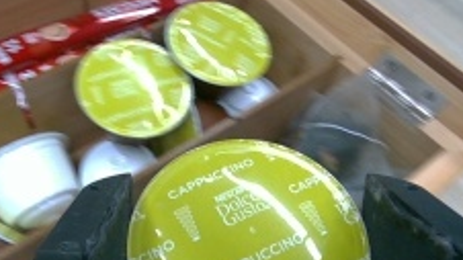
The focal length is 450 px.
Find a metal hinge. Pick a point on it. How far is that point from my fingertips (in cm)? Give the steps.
Where the fingertips would meet: pixel (243, 201), depth ≈ 11.2 cm
Metal hinge: pixel (408, 95), depth ≈ 21.4 cm
Ahead = object depth − fingertip depth = 21.4 − 11.2 = 10.2 cm
Right of the fingertips ≈ 8.8 cm
Down from the fingertips ≈ -4.5 cm
Straight-line distance = √(ahead² + right² + down²) = √(10.2² + 8.8² + (-4.5)²) = 14.2 cm
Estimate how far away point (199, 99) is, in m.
0.225
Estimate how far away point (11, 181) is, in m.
0.197
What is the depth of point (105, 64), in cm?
20.7
